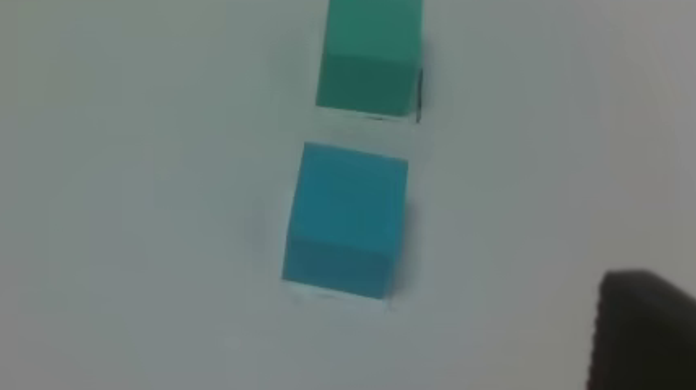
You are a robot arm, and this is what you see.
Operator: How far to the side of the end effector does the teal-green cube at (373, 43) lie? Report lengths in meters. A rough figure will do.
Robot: That's 0.07 m to the right.
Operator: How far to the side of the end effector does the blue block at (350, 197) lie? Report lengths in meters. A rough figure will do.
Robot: That's 0.05 m to the right.
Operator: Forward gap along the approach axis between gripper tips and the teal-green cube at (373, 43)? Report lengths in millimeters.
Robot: 283 mm forward.
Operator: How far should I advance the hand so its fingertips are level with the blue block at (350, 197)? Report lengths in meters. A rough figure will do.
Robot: 0.22 m more.
